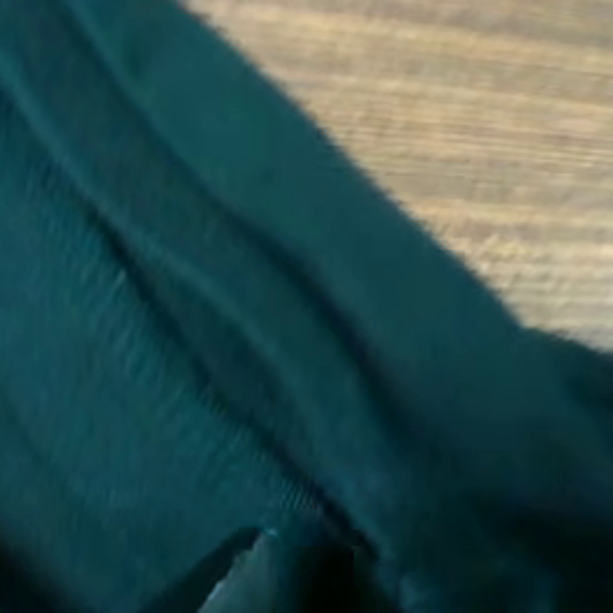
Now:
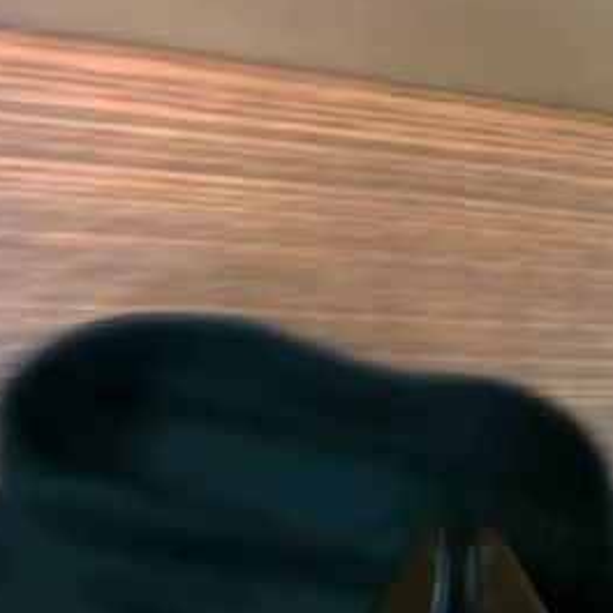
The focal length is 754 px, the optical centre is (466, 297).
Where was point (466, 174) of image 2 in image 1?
out of view
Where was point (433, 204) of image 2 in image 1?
out of view
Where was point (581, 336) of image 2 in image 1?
out of view
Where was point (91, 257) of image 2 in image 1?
out of view
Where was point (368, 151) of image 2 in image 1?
out of view
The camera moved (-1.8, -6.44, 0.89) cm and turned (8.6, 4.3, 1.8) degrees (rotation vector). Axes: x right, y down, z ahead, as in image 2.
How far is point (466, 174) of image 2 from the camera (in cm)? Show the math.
Match in image 1: out of view, so can't triangulate
Estimated depth: about 17.9 cm
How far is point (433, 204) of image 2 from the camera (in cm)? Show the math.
Match in image 1: out of view, so can't triangulate
Estimated depth: about 17.3 cm
